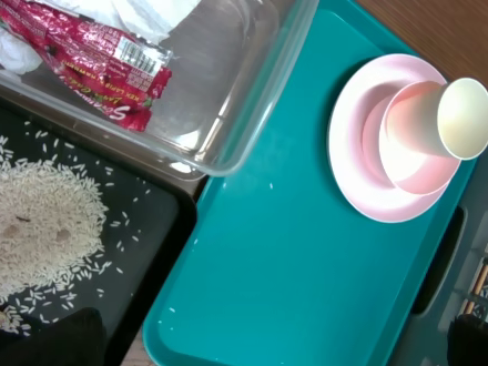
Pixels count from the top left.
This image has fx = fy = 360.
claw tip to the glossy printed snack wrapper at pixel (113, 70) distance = 25.3 cm
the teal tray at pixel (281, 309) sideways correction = right: 0.2 cm
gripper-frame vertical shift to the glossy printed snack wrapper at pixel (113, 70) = up: 4.1 cm
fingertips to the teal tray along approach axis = 23.5 cm
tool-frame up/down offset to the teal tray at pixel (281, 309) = down: 21.3 cm
